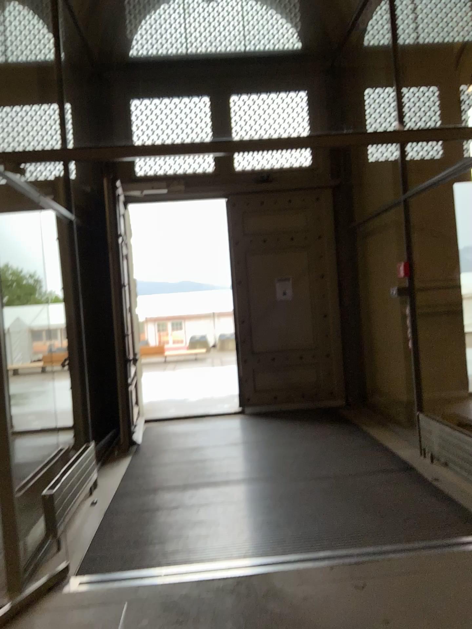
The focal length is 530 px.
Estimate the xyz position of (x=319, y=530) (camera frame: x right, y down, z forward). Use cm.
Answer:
(51, 136, 328)

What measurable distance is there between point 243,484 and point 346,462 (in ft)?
3.23

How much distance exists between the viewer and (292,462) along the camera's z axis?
186 inches

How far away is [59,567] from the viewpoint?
307cm

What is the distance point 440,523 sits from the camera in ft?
10.7

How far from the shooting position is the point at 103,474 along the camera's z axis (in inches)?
191

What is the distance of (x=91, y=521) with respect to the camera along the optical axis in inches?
148

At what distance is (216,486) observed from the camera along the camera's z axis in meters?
4.23

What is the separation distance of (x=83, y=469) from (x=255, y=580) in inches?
73.1

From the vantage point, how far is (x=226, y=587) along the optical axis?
8.85ft

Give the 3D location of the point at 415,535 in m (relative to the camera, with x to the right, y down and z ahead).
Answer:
(1.05, 1.32, 3.11)

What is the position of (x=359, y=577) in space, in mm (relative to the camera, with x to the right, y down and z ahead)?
(622, 1350, 2689)

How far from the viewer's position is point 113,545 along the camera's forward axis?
331 centimetres

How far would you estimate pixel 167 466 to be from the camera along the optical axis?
4.85 meters
